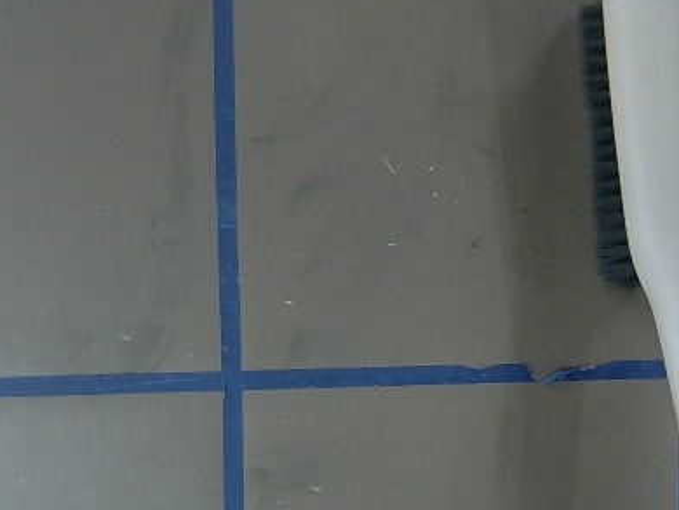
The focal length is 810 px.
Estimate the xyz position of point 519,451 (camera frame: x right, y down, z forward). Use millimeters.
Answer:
(93, 101, 410)

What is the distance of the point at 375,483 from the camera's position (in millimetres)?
404

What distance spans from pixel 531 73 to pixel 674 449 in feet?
0.685

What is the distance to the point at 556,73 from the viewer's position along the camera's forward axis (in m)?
0.413

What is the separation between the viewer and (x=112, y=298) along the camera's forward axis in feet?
1.296

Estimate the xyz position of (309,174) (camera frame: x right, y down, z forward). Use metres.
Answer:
(-0.015, -0.039, 0.403)

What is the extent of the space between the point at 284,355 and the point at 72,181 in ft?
0.436

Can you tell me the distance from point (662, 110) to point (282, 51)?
0.589 feet

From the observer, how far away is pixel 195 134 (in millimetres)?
399

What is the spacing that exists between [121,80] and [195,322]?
122 millimetres

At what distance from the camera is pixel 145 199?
0.397 m

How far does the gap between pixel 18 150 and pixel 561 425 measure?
302 millimetres

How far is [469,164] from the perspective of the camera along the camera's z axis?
40.9 centimetres

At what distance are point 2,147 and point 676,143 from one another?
0.313 metres

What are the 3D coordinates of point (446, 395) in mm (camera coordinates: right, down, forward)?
(54, 72, 407)

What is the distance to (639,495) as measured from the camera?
0.415 m

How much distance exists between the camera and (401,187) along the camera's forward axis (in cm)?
40.6

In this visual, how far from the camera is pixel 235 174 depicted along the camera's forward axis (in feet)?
1.312
